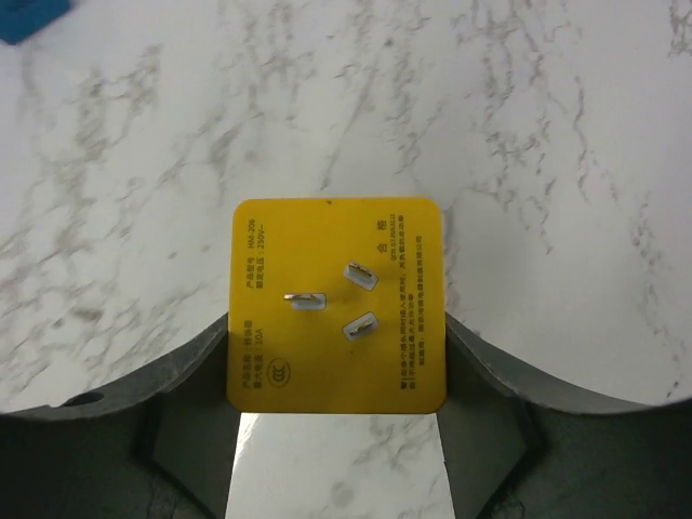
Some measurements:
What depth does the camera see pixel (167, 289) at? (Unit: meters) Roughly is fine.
About 0.26 m from the camera.
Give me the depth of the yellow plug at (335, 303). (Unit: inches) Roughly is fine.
Roughly 5 in from the viewpoint.
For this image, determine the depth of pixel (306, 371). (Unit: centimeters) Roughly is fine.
Close to 11 cm.
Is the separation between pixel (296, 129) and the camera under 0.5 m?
yes
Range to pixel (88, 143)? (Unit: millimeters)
About 288 mm.
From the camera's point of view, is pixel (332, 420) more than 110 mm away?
yes
